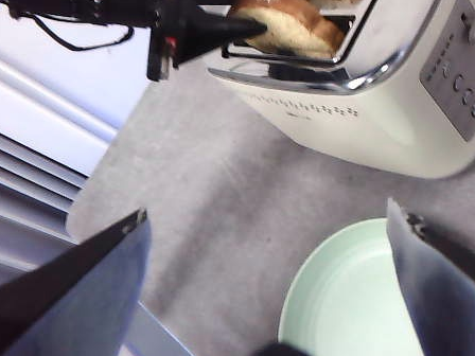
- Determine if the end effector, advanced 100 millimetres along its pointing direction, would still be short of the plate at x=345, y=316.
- Yep.
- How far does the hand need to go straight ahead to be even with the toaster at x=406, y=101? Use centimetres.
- Roughly 22.5 centimetres.
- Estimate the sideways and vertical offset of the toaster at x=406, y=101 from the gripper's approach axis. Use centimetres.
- Go 10.1 centimetres right and 3.8 centimetres down.
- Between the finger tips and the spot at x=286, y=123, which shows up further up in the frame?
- The spot at x=286, y=123 is further up in the frame.
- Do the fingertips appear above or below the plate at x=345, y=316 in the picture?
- In the picture, the fingertips are above the plate at x=345, y=316.
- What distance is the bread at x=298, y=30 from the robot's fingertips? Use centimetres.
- 26.8 centimetres in a straight line.
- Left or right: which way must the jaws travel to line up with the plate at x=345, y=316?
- right
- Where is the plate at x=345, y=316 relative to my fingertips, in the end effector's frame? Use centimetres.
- Move 6.9 centimetres right, 25.8 centimetres down and 24.4 centimetres forward.
